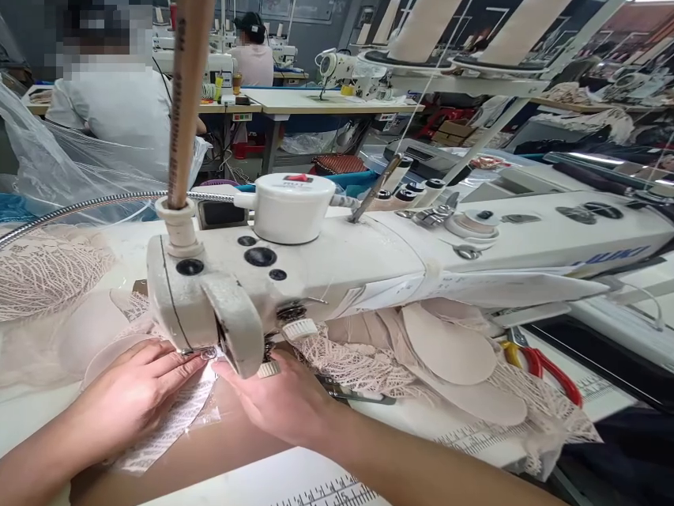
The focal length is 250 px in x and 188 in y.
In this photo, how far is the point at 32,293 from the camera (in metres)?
0.186

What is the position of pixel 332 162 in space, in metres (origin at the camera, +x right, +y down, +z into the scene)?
(-0.048, -0.704, 1.587)

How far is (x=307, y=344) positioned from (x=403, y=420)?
140 millimetres

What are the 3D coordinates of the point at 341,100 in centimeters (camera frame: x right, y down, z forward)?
(0.1, -114.4, 157.4)

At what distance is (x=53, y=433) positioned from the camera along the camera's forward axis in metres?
0.115

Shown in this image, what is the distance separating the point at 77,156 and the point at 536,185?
66.0 cm

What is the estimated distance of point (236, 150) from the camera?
2173 millimetres

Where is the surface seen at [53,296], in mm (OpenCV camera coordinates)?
(-344, 70, 205)

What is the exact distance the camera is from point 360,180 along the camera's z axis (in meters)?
0.798

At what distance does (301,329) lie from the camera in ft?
0.358

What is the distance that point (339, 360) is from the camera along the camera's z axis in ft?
0.864

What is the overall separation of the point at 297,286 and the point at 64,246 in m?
0.374

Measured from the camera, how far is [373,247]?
0.163 meters

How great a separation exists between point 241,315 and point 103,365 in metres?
0.233

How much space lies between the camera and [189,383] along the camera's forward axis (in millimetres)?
212

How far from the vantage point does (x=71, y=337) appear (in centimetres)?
19.2
